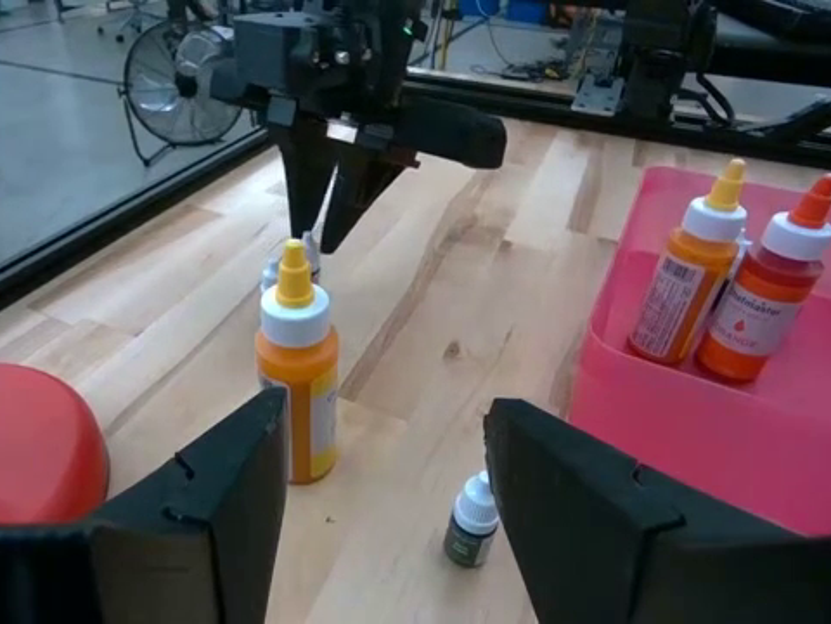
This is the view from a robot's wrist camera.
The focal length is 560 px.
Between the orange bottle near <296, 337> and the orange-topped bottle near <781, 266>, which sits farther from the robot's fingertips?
the orange-topped bottle
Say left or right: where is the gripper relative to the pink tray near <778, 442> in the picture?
left
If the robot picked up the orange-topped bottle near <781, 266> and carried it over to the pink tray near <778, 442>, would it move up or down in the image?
down
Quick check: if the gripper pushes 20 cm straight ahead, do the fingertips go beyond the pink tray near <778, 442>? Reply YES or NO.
YES
